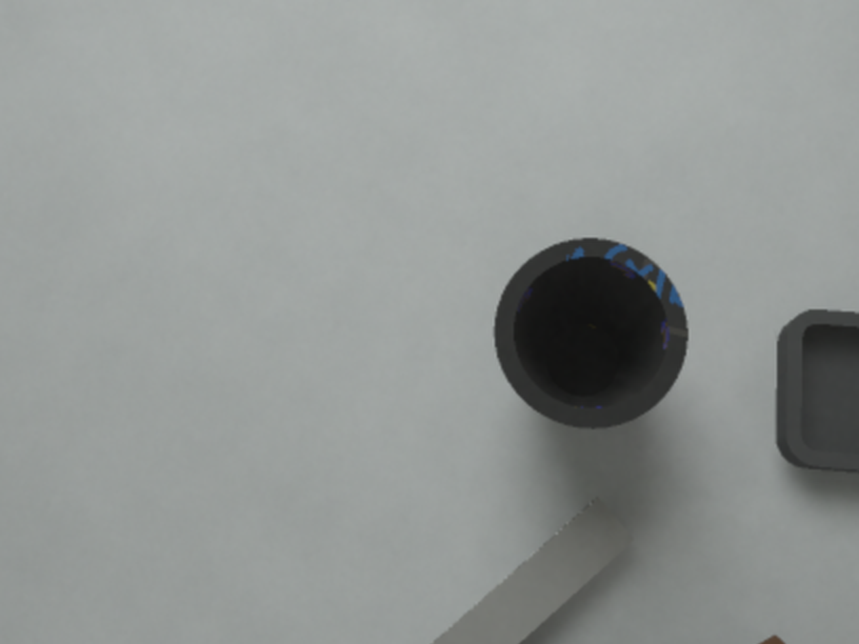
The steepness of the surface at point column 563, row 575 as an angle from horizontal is 0°.
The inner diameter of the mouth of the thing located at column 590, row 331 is 3.9 cm.
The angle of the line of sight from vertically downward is 13°.
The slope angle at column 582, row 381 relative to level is 1°.
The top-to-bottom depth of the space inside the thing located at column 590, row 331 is 4.7 cm.
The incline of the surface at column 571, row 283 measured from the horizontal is 80°.
